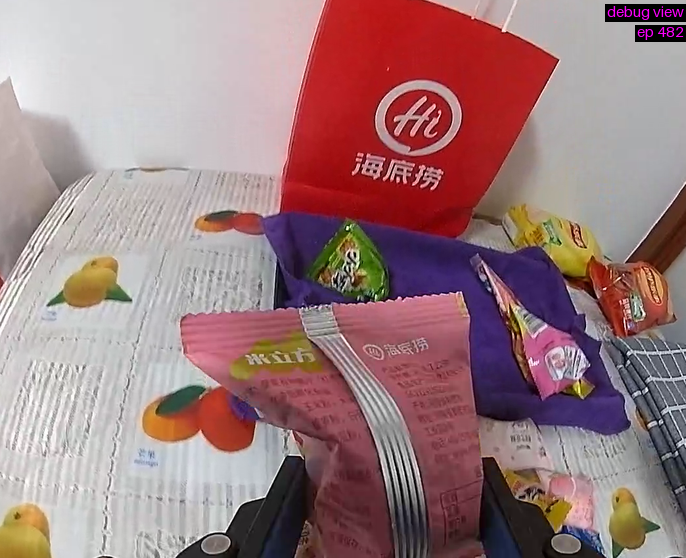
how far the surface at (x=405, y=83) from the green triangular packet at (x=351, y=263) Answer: That's roughly 179 millimeters.
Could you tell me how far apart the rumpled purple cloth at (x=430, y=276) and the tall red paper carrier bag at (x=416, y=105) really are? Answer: Somewhere around 183 millimeters.
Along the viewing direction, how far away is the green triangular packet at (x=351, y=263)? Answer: Its depth is about 356 millimeters.
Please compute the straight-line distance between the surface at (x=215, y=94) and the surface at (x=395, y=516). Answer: I'd say 499 millimeters.
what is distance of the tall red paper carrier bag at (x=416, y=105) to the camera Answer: 364 millimeters, roughly.
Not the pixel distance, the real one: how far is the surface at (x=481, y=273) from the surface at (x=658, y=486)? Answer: Straight line: 309 millimeters.
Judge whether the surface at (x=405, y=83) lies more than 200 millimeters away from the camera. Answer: Yes.
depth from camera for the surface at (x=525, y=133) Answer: Estimated at 510 millimeters.
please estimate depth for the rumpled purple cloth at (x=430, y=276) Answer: It's 433 millimeters away.
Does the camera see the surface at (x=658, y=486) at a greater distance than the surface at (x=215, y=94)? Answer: No.
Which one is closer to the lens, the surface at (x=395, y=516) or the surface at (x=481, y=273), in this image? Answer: That would be the surface at (x=395, y=516).
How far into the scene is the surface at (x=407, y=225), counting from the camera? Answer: Depth: 471 millimeters.
